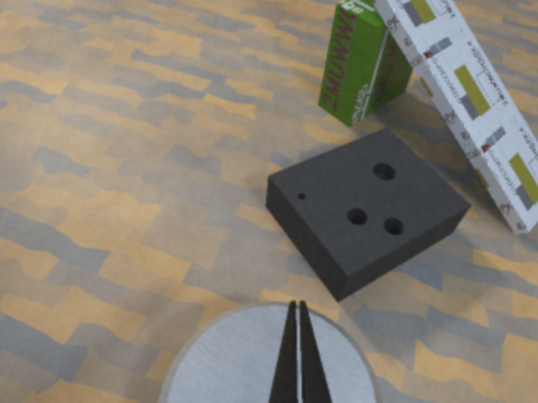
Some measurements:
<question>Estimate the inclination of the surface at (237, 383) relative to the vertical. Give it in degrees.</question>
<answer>90°</answer>
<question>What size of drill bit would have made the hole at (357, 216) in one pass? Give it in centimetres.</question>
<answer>1.1cm</answer>
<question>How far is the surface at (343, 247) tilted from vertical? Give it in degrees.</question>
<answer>90°</answer>
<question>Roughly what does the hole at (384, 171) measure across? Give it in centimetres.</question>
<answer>1.4cm</answer>
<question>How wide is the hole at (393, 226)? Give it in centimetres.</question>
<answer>1.1cm</answer>
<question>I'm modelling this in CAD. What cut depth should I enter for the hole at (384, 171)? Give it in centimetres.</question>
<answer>0.9cm</answer>
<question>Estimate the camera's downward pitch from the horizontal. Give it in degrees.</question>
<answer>51°</answer>
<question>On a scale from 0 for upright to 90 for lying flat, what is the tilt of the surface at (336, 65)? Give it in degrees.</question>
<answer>0°</answer>
